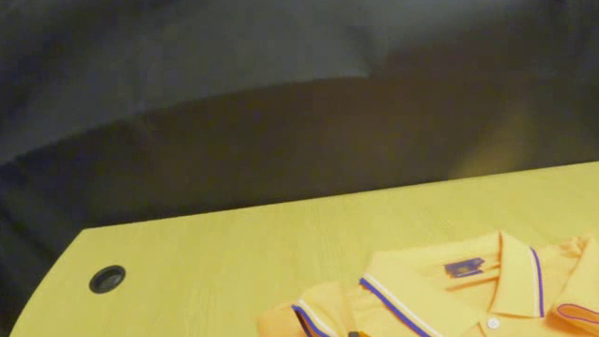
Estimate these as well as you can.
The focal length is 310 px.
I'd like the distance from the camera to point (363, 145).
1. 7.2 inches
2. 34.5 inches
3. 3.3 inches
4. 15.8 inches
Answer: 4. 15.8 inches
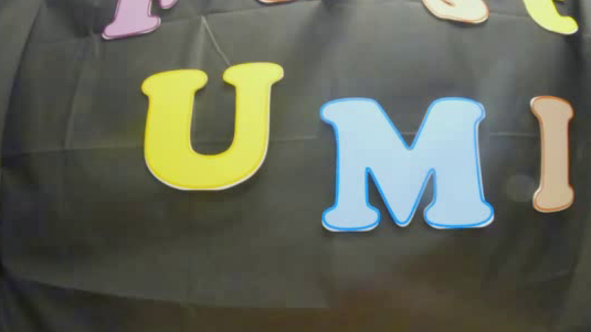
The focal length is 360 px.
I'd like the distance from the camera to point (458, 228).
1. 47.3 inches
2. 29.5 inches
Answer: 2. 29.5 inches
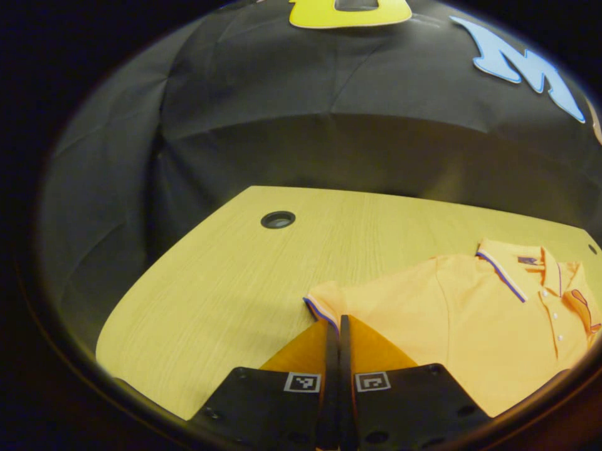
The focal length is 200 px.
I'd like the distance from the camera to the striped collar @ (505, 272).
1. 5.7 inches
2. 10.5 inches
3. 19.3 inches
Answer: 1. 5.7 inches
